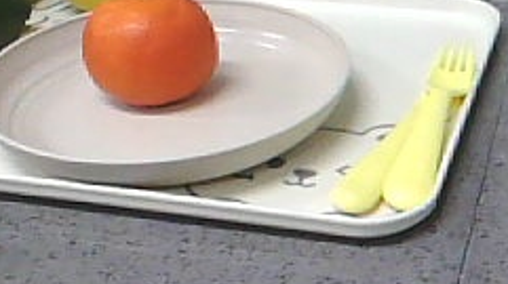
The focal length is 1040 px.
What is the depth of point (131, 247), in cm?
46.6
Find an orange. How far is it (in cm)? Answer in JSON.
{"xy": [150, 45], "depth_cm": 53.2}
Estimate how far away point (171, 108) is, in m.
0.569
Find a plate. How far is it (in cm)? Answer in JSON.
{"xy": [283, 76], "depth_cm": 58.8}
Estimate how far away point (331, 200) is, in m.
0.485
